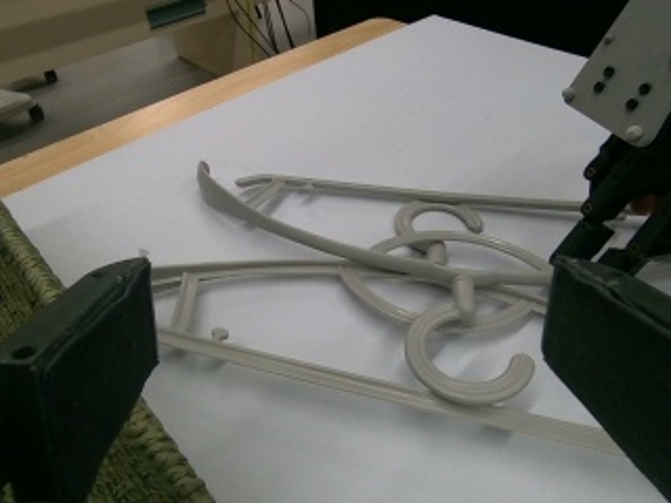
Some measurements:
Is it the spot at 420,34 or the spot at 273,263 that's farther from the camera? the spot at 420,34
Which would the camera see as farther away: the spot at 300,348 or the spot at 326,89? the spot at 326,89
Which is closer: the spot at 57,175, the spot at 256,235? the spot at 256,235
Compute the depth of the spot at 401,156 in camera coordinates. approximately 41.4 cm
